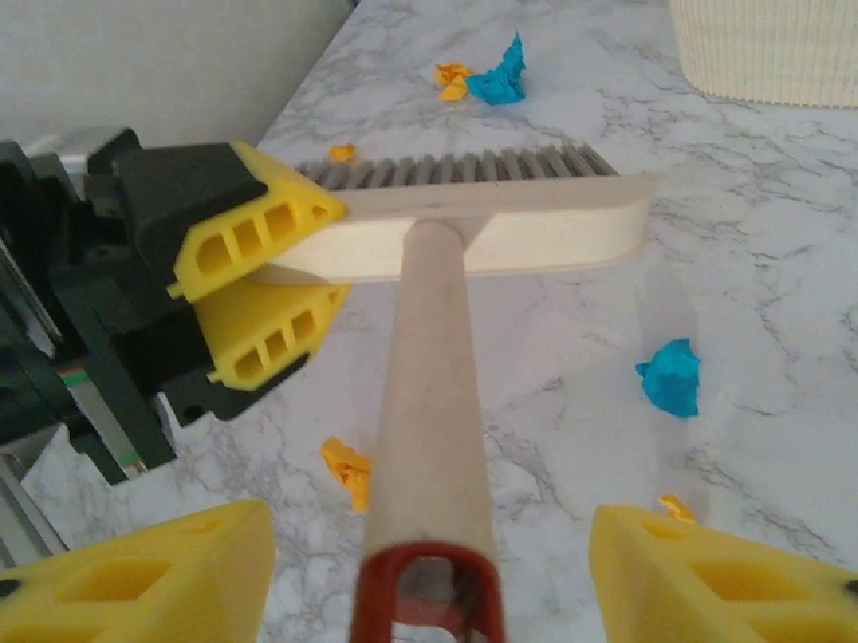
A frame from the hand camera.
If y counts upward from the bottom of the image, does max(y of the cream long-handled brush at [431, 221], y of the wooden handle at [431, 494]) equal the y of the cream long-handled brush at [431, 221]?
Answer: yes
Consider two claims. First: the cream long-handled brush at [431, 221] is farther from the lens than the wooden handle at [431, 494]. Second: the wooden handle at [431, 494] is farther from the lens than the cream long-handled brush at [431, 221]. Which one is wrong, the second claim or the first claim?
Answer: the second claim
